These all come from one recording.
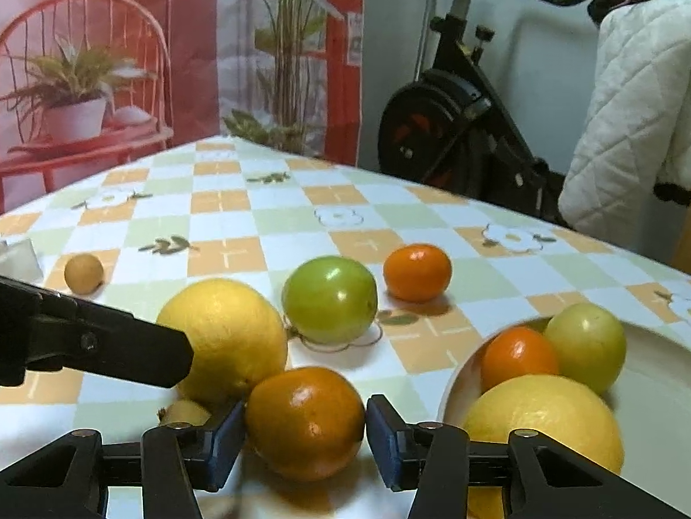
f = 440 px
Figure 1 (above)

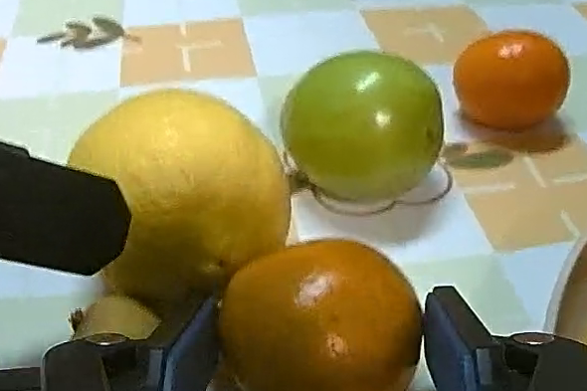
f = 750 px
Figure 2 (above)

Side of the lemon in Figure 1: left.
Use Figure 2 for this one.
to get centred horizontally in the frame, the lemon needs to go right.
